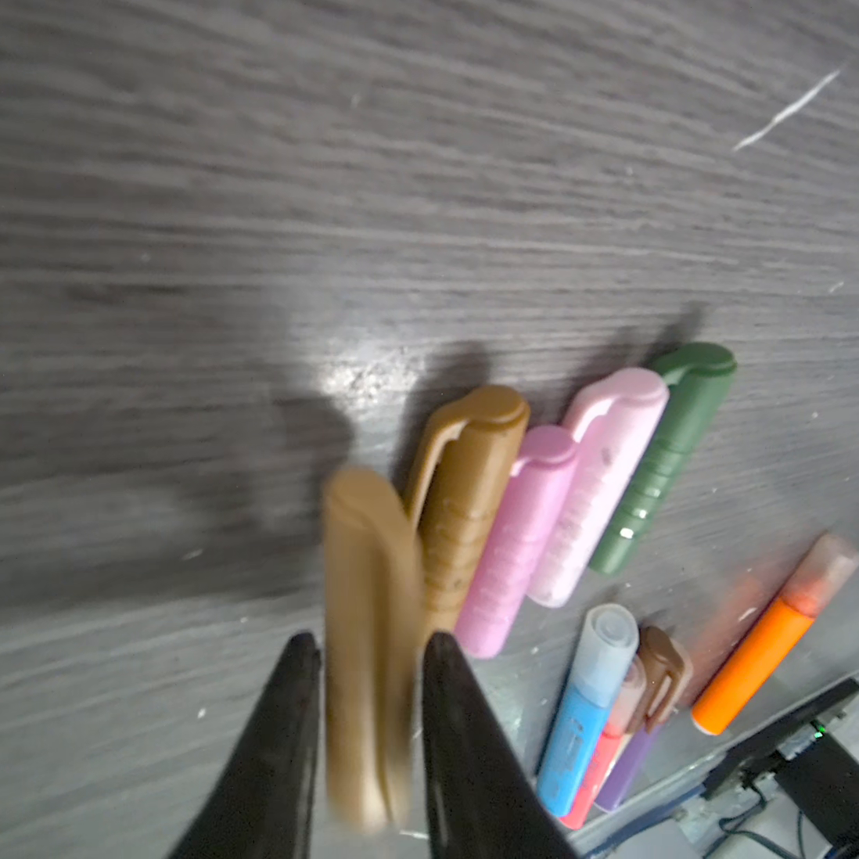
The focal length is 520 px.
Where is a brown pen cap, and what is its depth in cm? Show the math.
Position in the image: (471, 436)
Edge pixels: (407, 490), (493, 519)
Size in pixels = √((493 − 407)² + (519 − 490)²) = 91 px
True size ≈ 1.6 cm
Depth = focal length × true size ÷ size in pixels = 520 × 1.6 ÷ 91 = 9.1 cm
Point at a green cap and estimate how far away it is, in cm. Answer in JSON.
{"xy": [695, 368], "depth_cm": 10.9}
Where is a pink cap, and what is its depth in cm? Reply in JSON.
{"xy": [549, 453], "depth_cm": 10.1}
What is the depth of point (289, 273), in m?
0.07
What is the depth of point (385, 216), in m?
0.07
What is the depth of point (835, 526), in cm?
23.7
